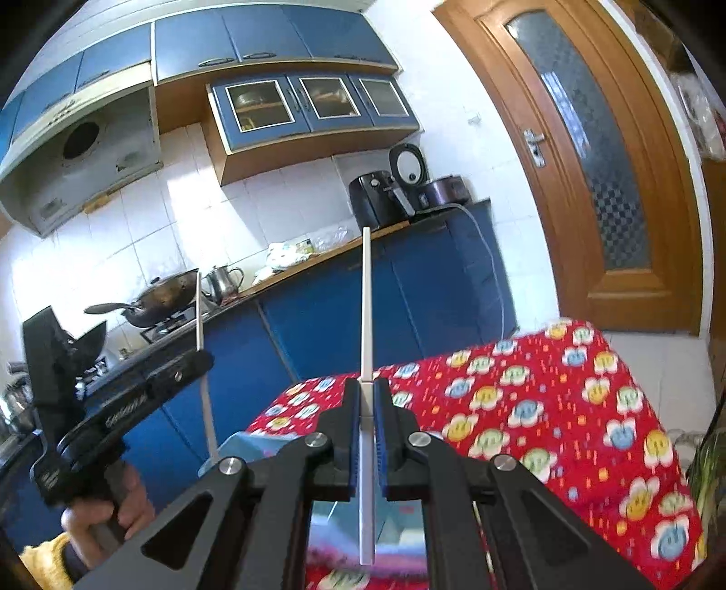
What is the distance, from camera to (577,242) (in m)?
0.97

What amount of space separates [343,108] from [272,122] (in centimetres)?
37.6

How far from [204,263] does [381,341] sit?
827 mm

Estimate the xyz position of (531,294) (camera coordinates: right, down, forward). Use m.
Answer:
(0.919, -0.114, 1.328)

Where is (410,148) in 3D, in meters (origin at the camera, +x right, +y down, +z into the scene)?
(0.266, -0.948, 1.358)

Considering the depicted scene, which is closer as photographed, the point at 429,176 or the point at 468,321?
the point at 468,321

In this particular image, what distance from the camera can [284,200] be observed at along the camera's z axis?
124.2 cm

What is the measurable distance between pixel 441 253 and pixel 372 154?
34.05 inches

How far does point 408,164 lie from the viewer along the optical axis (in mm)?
1391

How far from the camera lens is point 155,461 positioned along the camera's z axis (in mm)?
538

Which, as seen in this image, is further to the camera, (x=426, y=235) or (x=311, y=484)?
(x=426, y=235)

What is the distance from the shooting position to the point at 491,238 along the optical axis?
1315 millimetres

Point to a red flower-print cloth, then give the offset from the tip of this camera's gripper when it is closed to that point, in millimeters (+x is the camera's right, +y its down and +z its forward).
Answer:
(544,409), offset (187, 61, 104)

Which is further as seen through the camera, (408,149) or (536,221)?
(408,149)

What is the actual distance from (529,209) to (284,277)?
1184 mm

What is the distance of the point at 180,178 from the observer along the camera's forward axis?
0.96 metres

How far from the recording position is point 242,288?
1.15 meters

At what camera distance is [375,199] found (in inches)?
45.33
